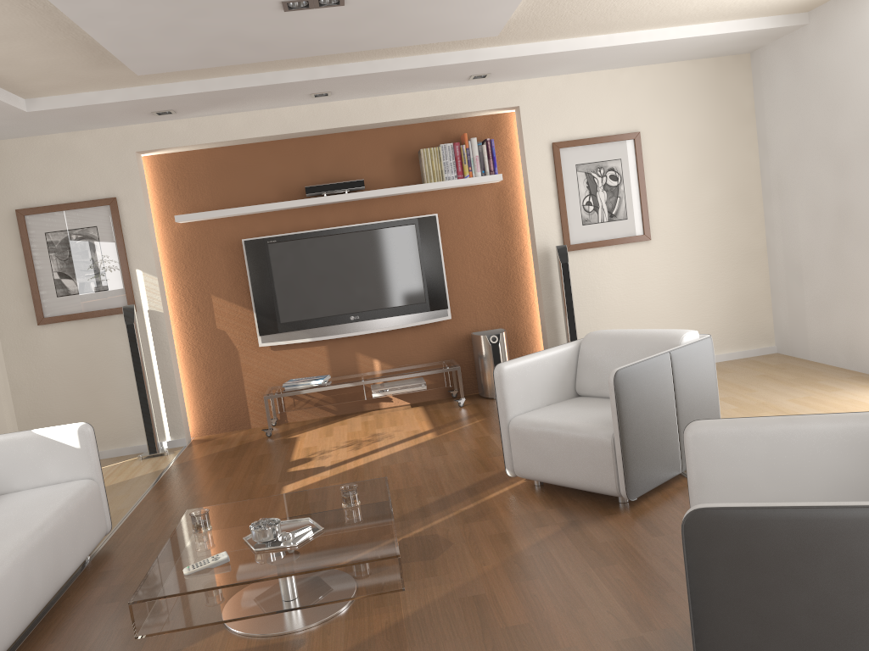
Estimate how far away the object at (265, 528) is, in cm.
284.1
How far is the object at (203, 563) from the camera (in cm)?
266.2
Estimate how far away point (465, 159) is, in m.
6.136
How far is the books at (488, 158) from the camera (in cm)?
618.4
